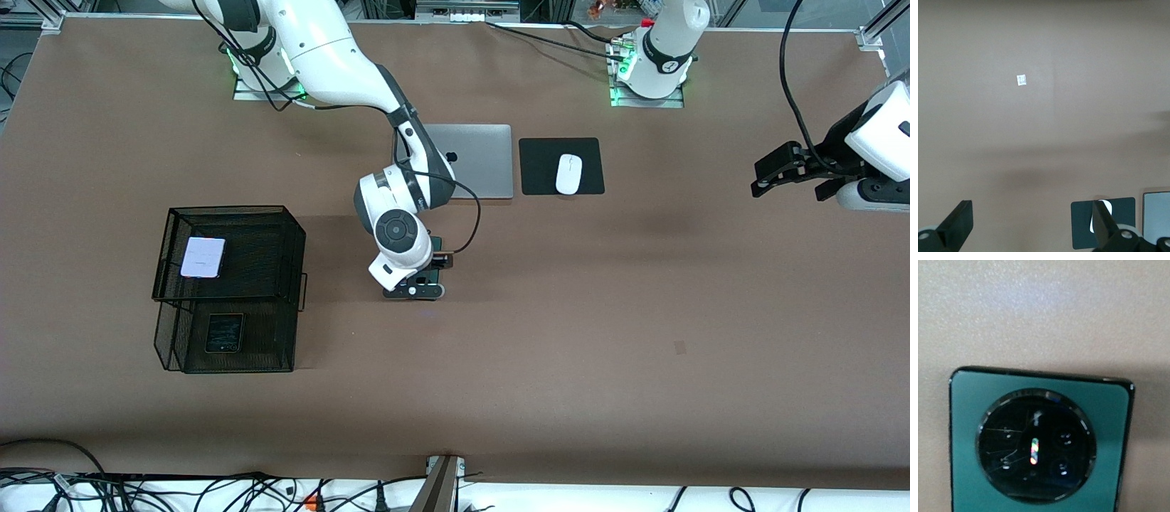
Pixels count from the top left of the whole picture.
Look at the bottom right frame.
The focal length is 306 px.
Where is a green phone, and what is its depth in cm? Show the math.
Location: (1037, 498)
Opposite edges: (952, 491), (1118, 491)
Apparent size = 1118 − 952 = 166 px
Actual size ≈ 6.9 cm
Depth = focal length × actual size / apparent size = 306 × 6.9 / 166 = 12.7 cm
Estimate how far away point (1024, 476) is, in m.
0.121
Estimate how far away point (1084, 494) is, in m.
0.126
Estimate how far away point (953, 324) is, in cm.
12.2
